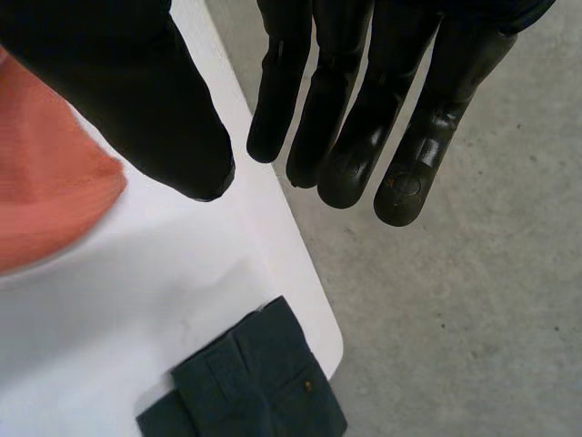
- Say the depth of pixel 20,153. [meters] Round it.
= 0.34
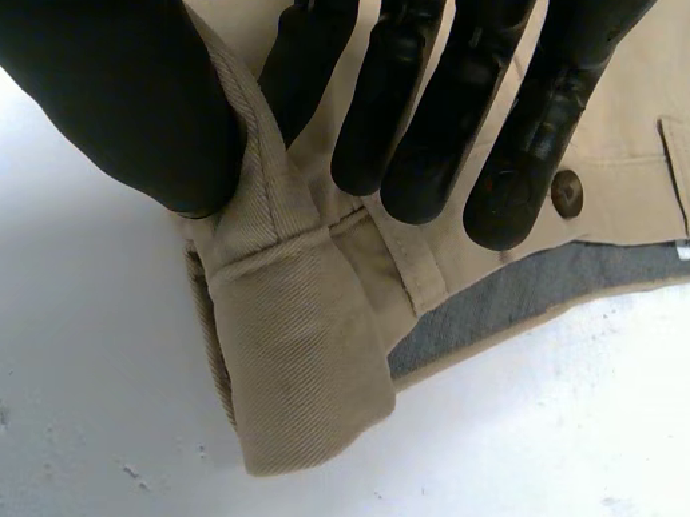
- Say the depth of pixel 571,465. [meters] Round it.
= 0.19
